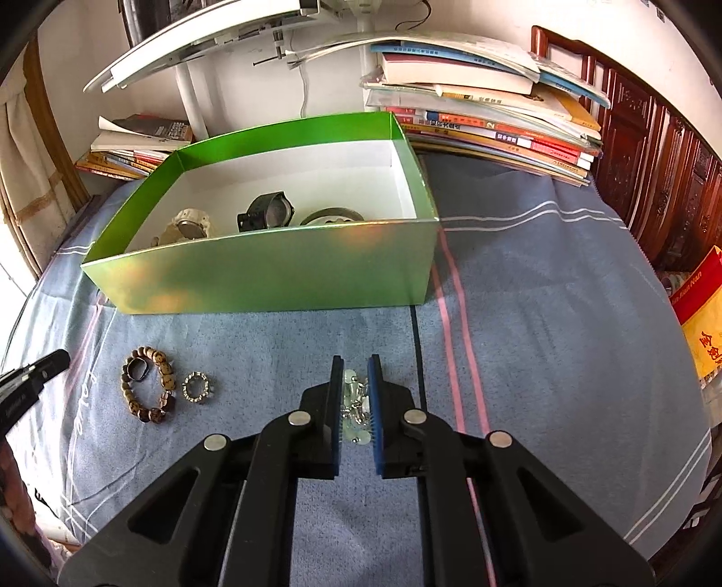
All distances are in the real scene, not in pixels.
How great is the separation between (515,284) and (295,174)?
0.879ft

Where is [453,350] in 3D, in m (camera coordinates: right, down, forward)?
(0.061, 0.036, 0.165)

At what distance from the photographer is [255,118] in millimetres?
476

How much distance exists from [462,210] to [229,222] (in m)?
0.236

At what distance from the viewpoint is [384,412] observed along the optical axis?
0.080 metres

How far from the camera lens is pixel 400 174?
24.8 cm

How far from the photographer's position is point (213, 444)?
0.061 m

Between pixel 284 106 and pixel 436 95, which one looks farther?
pixel 284 106

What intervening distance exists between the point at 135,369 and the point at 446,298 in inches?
9.92

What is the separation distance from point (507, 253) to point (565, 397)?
0.126m

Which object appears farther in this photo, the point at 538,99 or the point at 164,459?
the point at 538,99

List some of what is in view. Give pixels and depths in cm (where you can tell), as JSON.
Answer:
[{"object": "cream watch", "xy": [192, 224], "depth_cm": 22.0}, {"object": "dark watch", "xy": [269, 212]}, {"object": "small sparkling ring", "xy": [196, 387]}, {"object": "dark bangle-like ring", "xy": [332, 215]}, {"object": "green box", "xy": [271, 267], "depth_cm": 15.4}, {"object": "blue striped cloth", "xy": [542, 316], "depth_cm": 17.2}]

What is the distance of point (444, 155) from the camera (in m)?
0.302

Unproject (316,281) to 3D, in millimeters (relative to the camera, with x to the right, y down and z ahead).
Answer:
(-24, -7, 165)

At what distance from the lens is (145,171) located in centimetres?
38.6

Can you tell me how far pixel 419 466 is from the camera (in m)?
0.062

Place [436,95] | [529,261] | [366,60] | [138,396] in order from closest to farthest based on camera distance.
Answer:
[138,396]
[529,261]
[436,95]
[366,60]

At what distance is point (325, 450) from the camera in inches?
2.65
